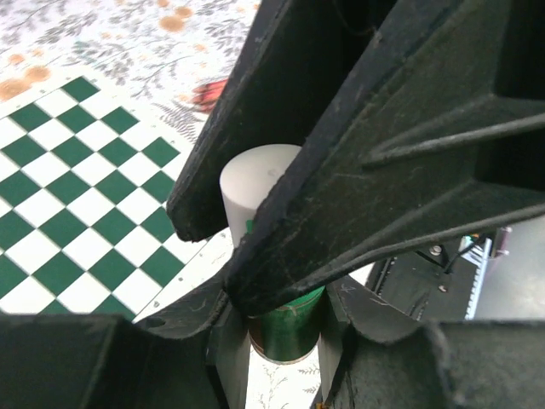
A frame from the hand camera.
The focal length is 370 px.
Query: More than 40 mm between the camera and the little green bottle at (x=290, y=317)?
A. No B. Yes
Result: B
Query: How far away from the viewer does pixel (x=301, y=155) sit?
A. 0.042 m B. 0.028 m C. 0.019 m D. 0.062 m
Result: D
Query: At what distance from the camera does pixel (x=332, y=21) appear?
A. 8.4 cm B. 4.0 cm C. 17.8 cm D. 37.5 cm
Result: A
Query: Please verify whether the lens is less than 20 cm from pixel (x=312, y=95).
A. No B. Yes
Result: B
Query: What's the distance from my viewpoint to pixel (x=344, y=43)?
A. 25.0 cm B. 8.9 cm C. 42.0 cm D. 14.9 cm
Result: B
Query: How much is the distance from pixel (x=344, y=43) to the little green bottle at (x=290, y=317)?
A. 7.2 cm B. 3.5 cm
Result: A
